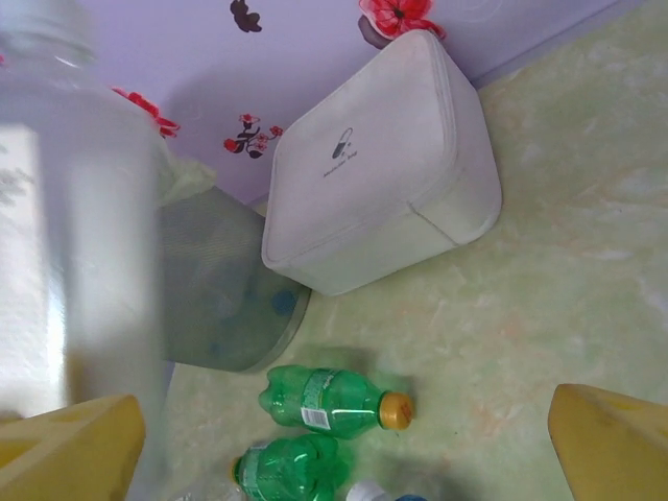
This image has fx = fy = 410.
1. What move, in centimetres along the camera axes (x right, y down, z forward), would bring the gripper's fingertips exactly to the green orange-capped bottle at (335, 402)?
(-0.3, 9.7, 26.5)
